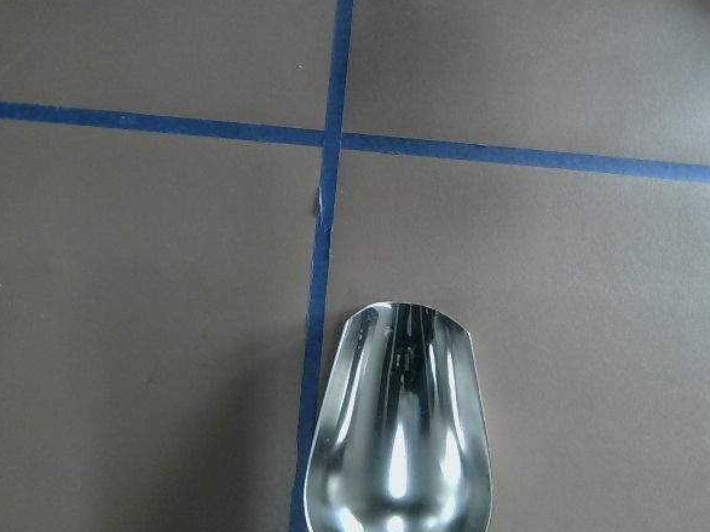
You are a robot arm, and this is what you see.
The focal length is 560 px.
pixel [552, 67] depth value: 0.336 metres
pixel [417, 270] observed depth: 0.330 metres
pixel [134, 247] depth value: 0.324 metres
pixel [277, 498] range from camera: 0.324 metres
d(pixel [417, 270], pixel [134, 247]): 0.165 metres
